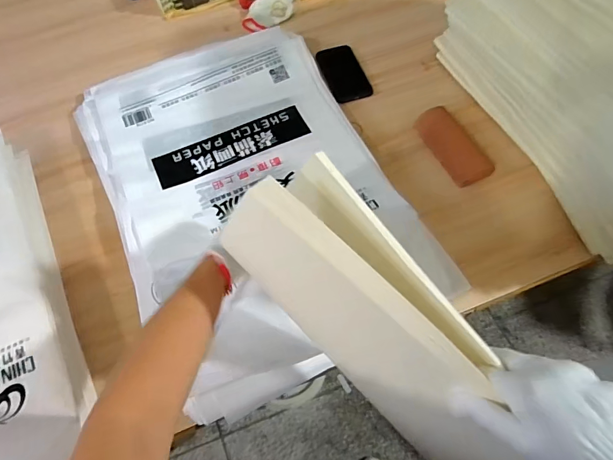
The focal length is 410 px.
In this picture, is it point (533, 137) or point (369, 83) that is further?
point (369, 83)

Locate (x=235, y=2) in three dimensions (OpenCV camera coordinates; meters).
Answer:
(-0.172, -0.547, 0.962)

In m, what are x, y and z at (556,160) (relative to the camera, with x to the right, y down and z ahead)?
(0.384, -0.108, 0.667)

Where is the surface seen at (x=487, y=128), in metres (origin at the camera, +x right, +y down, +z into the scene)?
(0.330, -0.188, 0.781)

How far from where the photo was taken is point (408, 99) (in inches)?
32.08

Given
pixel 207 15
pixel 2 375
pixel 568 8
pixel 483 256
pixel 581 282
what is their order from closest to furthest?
1. pixel 2 375
2. pixel 568 8
3. pixel 483 256
4. pixel 207 15
5. pixel 581 282

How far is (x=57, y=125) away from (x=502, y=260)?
2.890 ft

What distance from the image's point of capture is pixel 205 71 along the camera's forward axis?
0.788 metres

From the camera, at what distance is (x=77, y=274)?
61.4 cm

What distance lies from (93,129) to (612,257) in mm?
888

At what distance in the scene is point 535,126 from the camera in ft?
2.220

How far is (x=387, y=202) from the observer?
0.646 metres

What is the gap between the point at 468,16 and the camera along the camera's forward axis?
0.697 meters

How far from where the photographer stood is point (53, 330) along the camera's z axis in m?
0.528

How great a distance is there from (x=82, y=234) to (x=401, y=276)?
1.801 feet

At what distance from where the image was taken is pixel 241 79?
2.556 ft

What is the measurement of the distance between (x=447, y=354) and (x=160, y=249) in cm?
44.5

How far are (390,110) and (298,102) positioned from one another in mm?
181

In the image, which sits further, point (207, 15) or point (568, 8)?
point (207, 15)

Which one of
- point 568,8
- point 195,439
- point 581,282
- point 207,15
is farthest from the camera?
point 581,282

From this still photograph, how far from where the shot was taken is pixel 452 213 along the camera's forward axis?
2.318 feet

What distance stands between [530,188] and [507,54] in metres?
0.216

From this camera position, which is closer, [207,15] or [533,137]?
[533,137]
